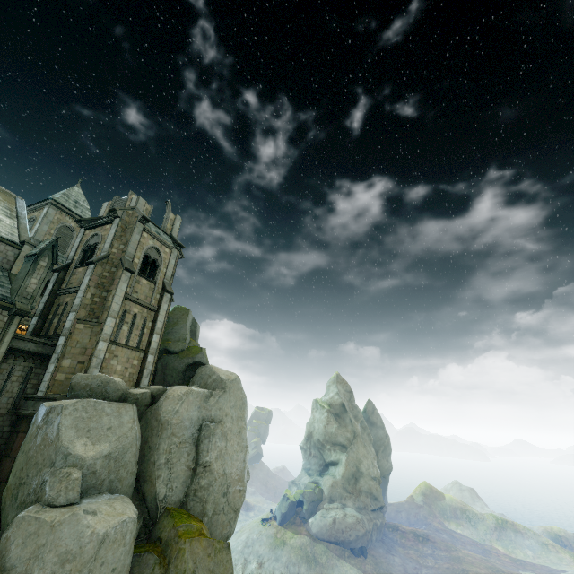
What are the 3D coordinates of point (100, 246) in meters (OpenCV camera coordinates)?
(-14.67, -3.20, 22.52)

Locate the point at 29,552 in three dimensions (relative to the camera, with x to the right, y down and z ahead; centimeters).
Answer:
(-981, 1009, 1092)

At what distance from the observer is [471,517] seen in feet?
204

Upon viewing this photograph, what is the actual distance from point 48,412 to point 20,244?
12548mm

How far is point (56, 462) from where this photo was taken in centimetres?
1333

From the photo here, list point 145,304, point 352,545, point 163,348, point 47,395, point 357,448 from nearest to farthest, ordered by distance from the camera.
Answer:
point 47,395 < point 145,304 < point 163,348 < point 352,545 < point 357,448

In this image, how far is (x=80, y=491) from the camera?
42.2ft

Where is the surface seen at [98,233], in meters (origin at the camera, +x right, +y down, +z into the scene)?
(-15.30, -4.33, 23.27)

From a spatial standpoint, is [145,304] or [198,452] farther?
[145,304]

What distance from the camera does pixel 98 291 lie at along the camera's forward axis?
67.5 feet

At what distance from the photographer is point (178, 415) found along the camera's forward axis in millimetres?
18125

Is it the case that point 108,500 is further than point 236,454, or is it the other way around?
point 236,454

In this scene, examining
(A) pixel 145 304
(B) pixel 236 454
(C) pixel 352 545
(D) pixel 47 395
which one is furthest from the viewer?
(C) pixel 352 545

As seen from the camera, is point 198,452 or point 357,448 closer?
point 198,452

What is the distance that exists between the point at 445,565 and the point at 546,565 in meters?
20.9

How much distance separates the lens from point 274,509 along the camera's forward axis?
5147 centimetres

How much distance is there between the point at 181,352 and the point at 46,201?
23.8m

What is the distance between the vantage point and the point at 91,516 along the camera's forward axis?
39.2 feet

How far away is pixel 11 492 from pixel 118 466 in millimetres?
4553

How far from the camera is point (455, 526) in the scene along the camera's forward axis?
60.9 meters

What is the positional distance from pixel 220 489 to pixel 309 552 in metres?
37.1

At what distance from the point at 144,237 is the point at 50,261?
6746 mm

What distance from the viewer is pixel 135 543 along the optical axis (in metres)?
14.8
